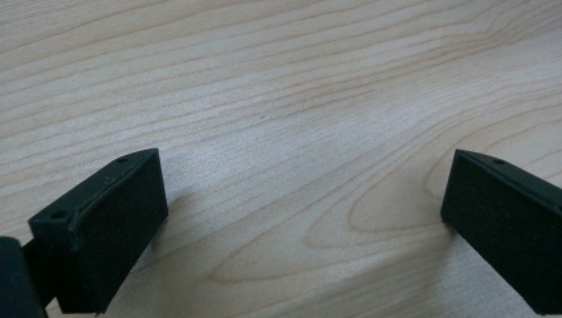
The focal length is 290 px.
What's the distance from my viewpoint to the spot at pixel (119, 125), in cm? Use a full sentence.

The distance from the camera to the spot at pixel (119, 125) is 10.9 cm.

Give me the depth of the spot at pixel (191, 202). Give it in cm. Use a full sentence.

The camera sees the spot at pixel (191, 202) at a depth of 9.7 cm.

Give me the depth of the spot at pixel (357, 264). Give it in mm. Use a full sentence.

The depth of the spot at pixel (357, 264) is 89 mm.

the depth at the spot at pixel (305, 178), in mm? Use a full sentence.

The depth of the spot at pixel (305, 178) is 101 mm.

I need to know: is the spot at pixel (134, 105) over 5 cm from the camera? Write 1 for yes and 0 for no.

1

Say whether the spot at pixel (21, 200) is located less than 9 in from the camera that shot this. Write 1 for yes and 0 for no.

1

